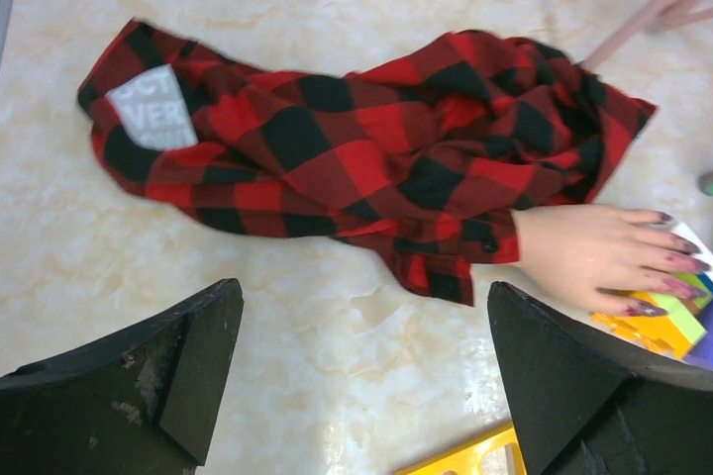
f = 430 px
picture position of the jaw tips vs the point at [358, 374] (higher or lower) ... higher
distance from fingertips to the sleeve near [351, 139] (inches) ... 6.9
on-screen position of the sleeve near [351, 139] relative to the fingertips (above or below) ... above
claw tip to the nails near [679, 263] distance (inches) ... 12.6
